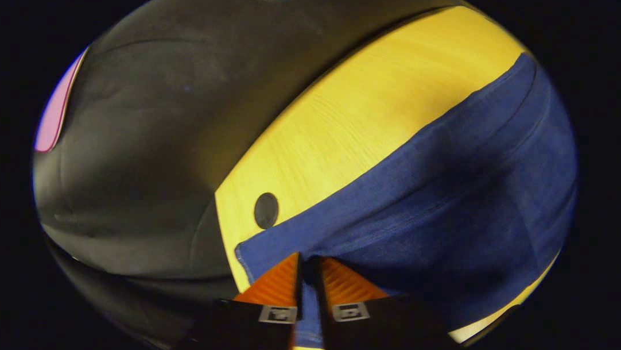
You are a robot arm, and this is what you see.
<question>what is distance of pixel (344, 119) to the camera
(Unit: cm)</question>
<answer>21</answer>
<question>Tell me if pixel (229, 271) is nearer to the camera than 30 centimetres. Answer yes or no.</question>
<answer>no</answer>
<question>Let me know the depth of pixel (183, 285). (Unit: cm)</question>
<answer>38</answer>
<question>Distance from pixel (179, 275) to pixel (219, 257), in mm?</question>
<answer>170</answer>
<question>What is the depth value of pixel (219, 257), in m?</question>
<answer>0.47</answer>
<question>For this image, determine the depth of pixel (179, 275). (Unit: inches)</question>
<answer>15</answer>
